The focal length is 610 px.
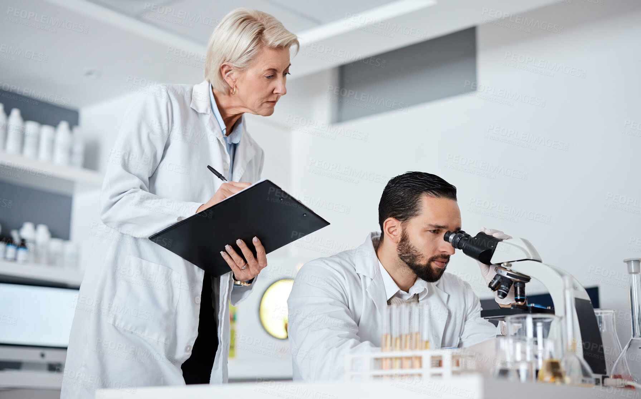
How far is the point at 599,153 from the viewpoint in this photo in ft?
10.2

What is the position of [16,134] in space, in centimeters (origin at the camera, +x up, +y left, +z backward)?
(35, 162, -324)

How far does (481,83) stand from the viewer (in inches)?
143

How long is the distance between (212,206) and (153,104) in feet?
1.42

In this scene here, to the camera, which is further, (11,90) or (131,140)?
(11,90)

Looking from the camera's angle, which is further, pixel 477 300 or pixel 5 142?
pixel 5 142

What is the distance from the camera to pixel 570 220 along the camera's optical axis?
3154 millimetres

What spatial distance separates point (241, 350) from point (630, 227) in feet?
7.73

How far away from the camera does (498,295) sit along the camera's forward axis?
4.57ft

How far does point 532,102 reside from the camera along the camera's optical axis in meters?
3.38

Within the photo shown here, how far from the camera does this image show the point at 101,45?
317cm

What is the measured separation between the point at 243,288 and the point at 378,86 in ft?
8.90

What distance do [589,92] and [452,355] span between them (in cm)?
264

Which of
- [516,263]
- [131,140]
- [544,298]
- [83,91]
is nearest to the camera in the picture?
[516,263]

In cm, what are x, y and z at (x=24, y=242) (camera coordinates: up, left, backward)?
(-24, 160, -329)

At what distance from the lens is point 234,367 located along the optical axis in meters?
3.70

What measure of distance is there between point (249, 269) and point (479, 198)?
2246 millimetres

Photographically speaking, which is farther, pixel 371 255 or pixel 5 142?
pixel 5 142

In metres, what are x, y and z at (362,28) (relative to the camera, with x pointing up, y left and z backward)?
(0.91, -0.22, -3.21)

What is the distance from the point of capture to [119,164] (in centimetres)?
148

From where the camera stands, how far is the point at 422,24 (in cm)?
320

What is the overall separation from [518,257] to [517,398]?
0.50m

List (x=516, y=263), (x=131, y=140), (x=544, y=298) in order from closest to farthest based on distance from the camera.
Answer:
(x=516, y=263) → (x=131, y=140) → (x=544, y=298)
